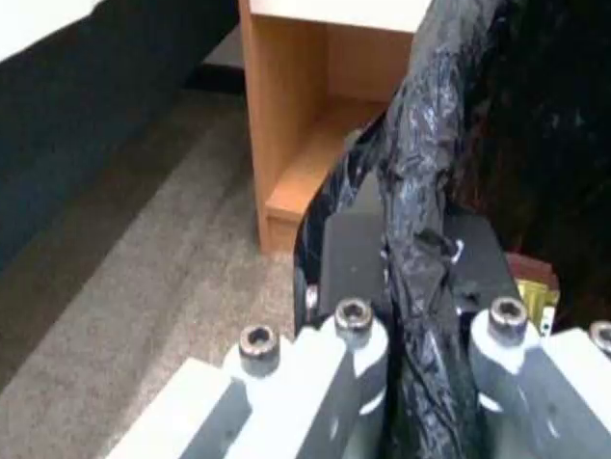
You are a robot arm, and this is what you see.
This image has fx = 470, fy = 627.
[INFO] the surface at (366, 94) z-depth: 34 inches
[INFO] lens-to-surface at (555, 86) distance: 7 inches
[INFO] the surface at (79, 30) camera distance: 18 inches
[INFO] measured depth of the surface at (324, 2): 20 inches
